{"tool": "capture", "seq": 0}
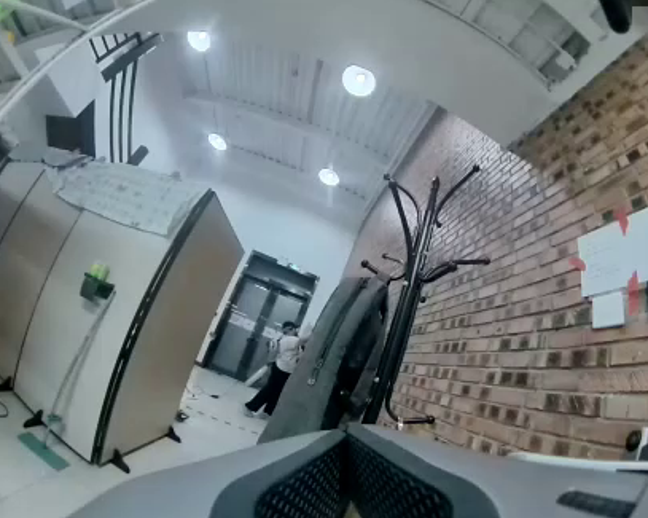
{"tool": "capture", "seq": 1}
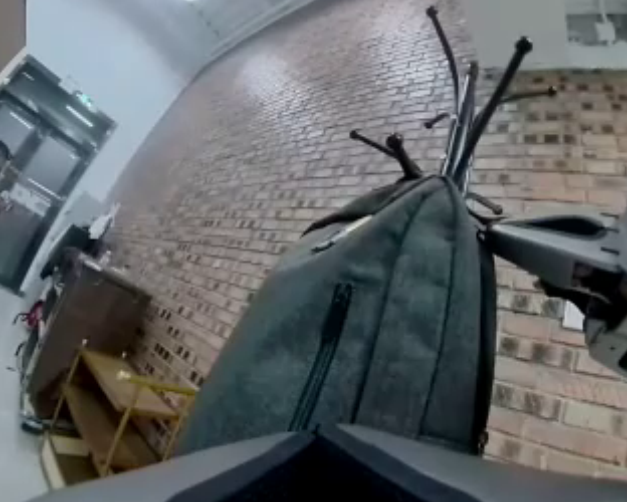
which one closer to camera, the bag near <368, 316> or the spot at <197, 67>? The bag near <368, 316>
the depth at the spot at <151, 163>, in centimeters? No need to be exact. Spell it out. Three hundred twenty-six centimetres
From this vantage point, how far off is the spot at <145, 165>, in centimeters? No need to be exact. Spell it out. Three hundred forty-two centimetres
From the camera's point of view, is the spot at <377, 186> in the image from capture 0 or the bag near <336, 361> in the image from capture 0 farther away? The spot at <377, 186> in the image from capture 0
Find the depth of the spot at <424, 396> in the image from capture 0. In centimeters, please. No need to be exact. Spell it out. Ninety-two centimetres
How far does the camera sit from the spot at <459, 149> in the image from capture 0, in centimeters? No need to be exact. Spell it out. One hundred eighty-eight centimetres
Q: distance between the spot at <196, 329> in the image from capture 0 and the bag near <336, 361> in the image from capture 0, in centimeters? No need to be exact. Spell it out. One hundred sixty-nine centimetres
